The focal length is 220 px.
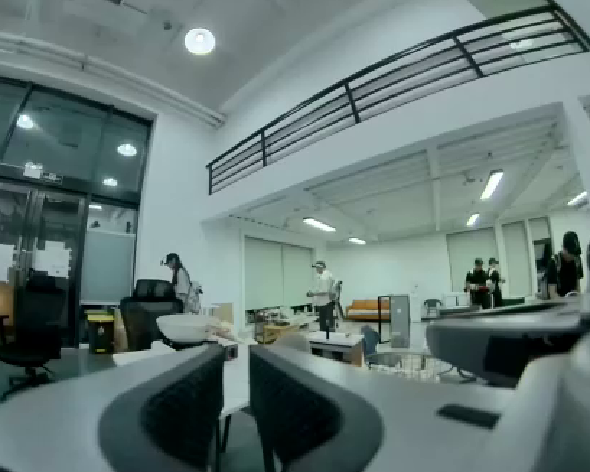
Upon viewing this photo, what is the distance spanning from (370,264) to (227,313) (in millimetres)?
4553

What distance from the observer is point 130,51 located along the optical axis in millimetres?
2290

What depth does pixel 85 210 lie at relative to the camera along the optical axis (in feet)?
7.678

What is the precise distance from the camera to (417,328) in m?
5.005

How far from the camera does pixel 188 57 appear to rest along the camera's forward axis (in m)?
2.841

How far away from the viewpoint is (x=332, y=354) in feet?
7.468

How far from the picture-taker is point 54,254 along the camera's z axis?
6.193 ft

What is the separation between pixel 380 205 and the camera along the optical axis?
4.265 metres

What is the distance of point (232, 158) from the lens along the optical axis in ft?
11.821

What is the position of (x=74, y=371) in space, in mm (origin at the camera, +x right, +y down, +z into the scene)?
(-2322, 1568, 1361)

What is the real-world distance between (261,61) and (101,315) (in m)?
5.026

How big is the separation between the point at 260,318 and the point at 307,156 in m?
3.511

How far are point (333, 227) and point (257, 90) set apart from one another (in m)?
3.175

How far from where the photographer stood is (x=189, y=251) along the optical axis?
351.7cm

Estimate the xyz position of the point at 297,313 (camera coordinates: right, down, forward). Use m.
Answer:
(0.132, 2.136, 5.882)

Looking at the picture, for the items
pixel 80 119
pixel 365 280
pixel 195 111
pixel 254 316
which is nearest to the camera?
pixel 80 119

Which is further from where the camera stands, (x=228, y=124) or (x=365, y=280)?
(x=365, y=280)

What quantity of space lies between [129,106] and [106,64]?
922 mm

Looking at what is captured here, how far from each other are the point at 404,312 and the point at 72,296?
5597 millimetres

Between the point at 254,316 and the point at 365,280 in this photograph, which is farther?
the point at 365,280

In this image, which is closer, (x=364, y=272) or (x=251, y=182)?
(x=251, y=182)

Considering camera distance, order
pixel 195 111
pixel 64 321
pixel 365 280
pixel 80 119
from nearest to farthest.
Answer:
1. pixel 64 321
2. pixel 80 119
3. pixel 195 111
4. pixel 365 280

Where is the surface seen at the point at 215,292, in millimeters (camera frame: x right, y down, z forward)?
(-1460, 1079, 3826)
